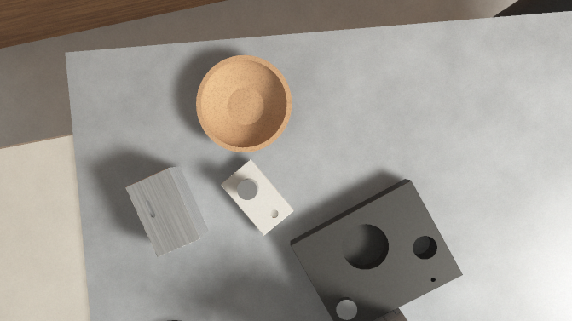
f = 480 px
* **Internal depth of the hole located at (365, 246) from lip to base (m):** 0.019
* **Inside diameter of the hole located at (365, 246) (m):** 0.043
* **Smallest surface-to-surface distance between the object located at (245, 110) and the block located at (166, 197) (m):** 0.043
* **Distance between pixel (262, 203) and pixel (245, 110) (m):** 0.091
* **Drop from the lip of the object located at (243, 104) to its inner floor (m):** 0.020
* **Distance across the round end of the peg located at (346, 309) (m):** 0.019
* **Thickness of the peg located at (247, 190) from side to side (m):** 0.018
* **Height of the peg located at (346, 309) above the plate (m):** 0.009
